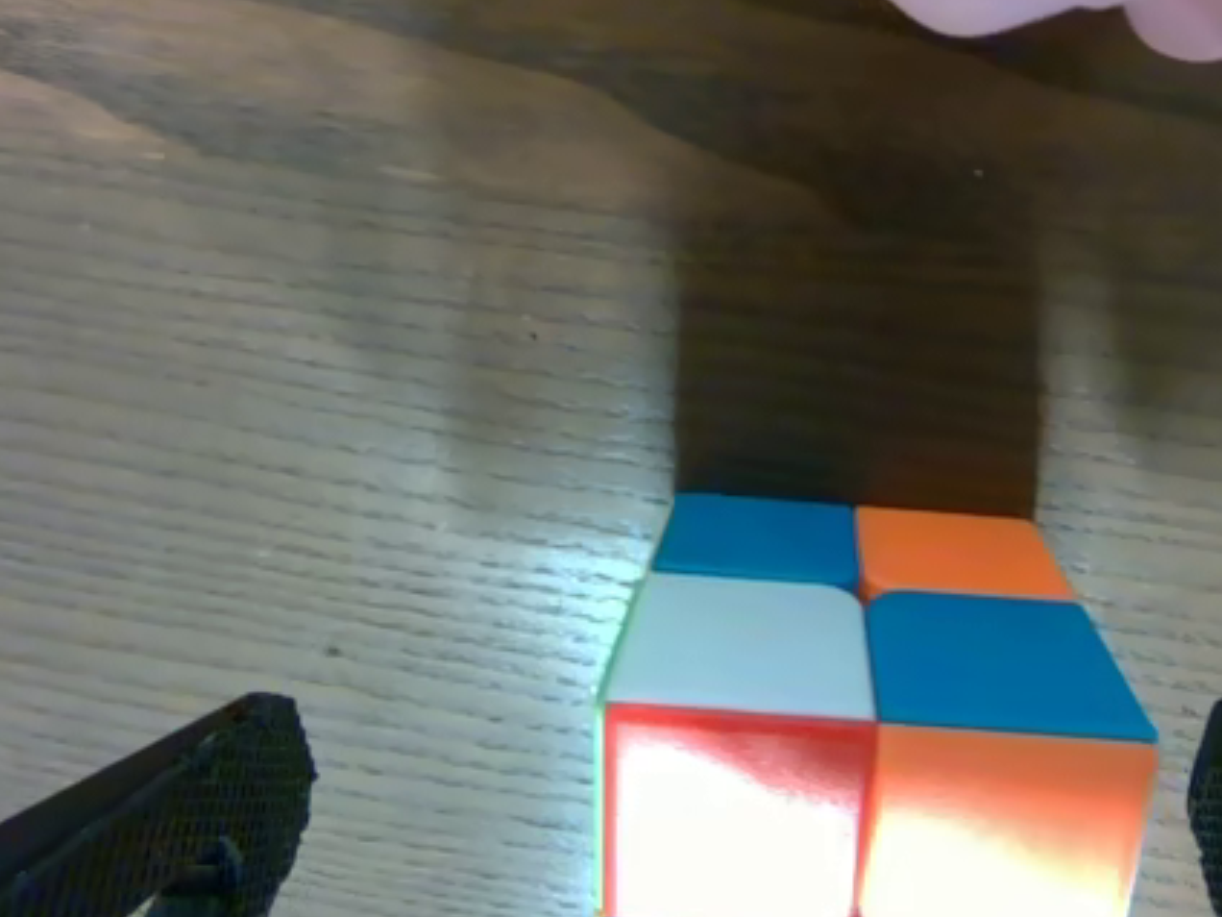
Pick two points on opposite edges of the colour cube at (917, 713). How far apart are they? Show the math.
True size ~ 4.9 cm
Opposite edges: (598, 713), (1142, 713)
Size in pixels = 1142 - 598 = 544 px
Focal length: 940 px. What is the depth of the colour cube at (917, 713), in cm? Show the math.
Distance = focal length * true size / size in pixels = 940 * 4.9 / 544 = 8.5 cm
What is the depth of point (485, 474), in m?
0.13
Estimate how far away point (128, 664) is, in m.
0.14
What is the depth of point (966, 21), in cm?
8.8
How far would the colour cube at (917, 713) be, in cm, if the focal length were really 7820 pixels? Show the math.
Distance = focal length * true size / size in pixels = 7820 * 4.9 / 544 = 70.4 cm
